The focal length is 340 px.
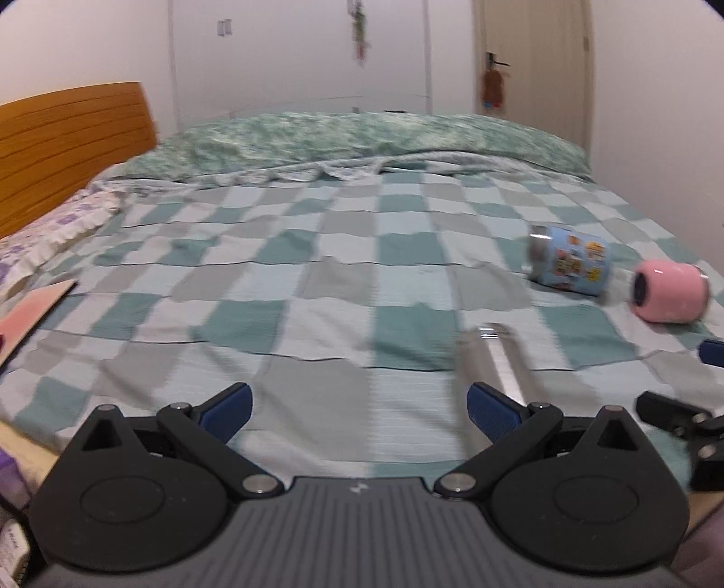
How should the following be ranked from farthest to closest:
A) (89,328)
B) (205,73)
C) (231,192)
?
(205,73) > (231,192) > (89,328)

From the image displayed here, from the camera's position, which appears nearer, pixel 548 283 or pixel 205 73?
pixel 548 283

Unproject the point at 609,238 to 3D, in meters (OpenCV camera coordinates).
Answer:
(0.496, -0.126, 0.532)

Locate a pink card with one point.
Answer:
(32,312)

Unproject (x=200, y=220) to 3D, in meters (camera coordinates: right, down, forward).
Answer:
(-0.362, -0.184, 0.690)

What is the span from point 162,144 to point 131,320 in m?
1.093

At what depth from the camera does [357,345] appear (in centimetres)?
32.6

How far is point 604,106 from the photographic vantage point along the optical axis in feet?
5.203

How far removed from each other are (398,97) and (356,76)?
295 millimetres

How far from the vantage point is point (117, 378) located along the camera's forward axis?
27.3 centimetres

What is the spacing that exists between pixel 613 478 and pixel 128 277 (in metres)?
0.638

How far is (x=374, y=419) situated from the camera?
248 millimetres

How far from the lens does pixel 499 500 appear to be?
0.052 m

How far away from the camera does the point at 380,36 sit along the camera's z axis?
63.32 inches

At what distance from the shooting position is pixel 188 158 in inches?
39.83

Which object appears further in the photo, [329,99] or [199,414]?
[329,99]

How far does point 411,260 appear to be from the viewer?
1.553ft

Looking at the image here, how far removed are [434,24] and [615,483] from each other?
2.334 metres
